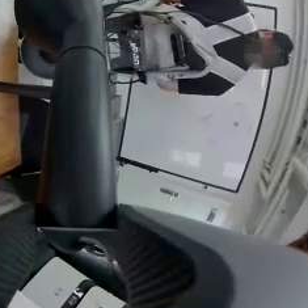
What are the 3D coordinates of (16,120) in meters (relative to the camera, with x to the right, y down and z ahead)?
(-0.452, -0.100, 0.548)

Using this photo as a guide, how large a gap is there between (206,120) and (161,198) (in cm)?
279.8

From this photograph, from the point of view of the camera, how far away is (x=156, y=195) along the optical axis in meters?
3.94

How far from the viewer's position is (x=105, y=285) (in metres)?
1.76

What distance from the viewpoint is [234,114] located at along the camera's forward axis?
51.53 inches

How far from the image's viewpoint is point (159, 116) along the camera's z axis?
4.641 ft

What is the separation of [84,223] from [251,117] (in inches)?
54.68

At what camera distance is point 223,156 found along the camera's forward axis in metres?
1.43

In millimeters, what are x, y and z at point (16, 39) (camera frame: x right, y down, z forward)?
(-402, -344, 434)

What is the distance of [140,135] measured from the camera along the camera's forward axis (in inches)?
59.10

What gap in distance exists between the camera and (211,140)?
140.6 centimetres

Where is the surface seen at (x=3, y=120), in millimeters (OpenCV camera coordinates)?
(-462, -90, 492)

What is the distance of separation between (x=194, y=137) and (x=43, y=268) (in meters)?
1.65

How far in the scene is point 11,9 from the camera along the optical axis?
1.221 feet

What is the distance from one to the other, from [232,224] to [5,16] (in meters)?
4.25

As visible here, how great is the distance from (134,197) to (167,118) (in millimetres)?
2924

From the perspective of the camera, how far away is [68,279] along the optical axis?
5.031 ft
